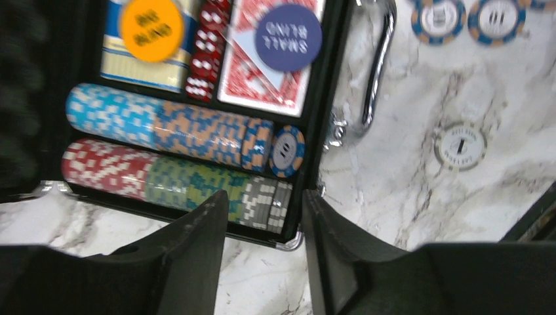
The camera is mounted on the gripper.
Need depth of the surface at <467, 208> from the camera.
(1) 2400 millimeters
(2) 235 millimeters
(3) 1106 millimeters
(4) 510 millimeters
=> (2) 235 millimeters
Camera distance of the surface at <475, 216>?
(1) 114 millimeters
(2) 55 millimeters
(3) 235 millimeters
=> (3) 235 millimeters
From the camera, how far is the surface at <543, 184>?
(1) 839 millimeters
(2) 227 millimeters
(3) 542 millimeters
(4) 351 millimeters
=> (2) 227 millimeters
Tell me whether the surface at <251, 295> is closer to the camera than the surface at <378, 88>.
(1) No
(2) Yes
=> (1) No
